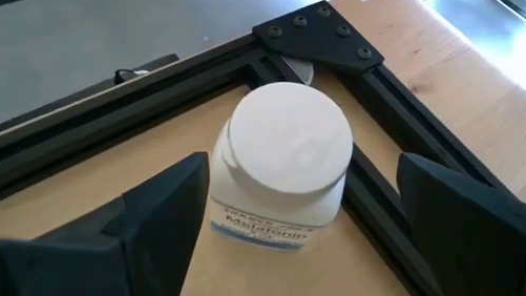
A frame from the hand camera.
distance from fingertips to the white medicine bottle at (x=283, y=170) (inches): 0.6
